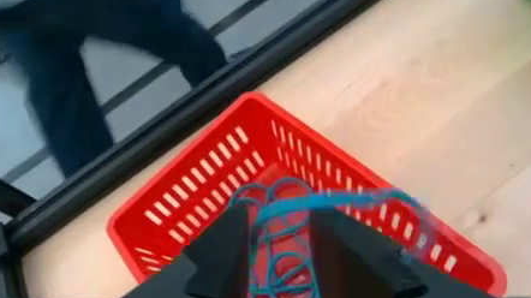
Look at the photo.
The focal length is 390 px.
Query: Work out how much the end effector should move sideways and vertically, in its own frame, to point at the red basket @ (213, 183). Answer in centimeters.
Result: left 2.7 cm / down 4.0 cm
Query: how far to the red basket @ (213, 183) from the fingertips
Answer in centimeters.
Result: 13.0 cm
